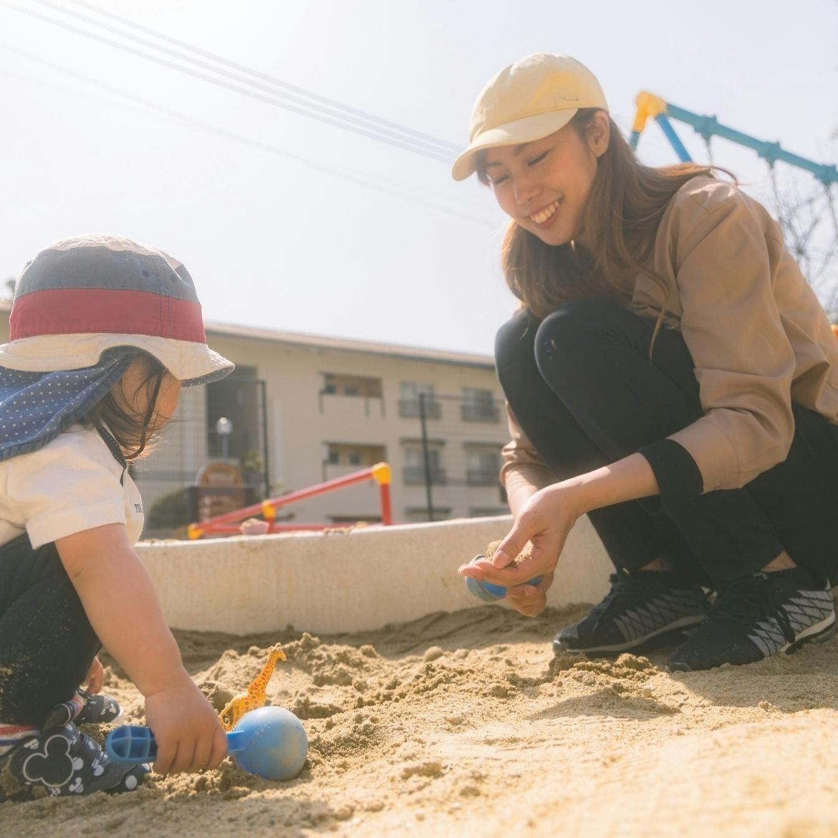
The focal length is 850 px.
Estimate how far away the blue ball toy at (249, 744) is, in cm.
112.3
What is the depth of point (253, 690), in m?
1.338
